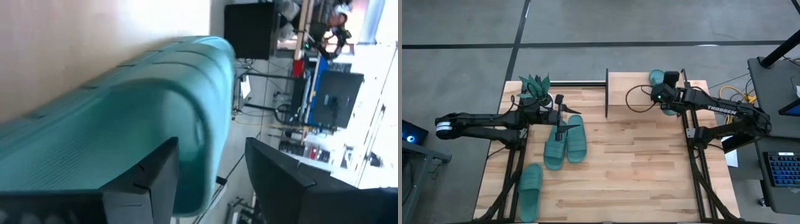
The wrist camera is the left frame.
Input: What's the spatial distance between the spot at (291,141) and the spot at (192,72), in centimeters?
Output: 568.4
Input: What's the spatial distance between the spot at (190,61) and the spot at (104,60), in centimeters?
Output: 5.0
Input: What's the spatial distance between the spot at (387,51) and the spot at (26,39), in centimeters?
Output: 489.4
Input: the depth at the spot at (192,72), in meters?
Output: 0.115
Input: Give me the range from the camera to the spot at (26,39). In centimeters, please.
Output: 8.5
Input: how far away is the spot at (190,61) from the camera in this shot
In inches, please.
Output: 5.0
